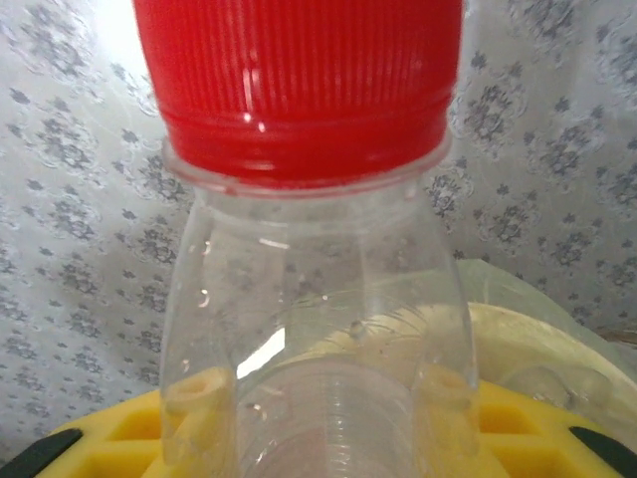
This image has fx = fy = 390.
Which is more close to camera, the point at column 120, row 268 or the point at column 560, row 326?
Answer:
the point at column 560, row 326
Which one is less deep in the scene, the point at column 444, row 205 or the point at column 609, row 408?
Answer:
the point at column 609, row 408
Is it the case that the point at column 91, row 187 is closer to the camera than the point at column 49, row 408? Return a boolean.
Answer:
true
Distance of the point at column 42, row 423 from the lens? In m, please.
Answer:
0.657 metres
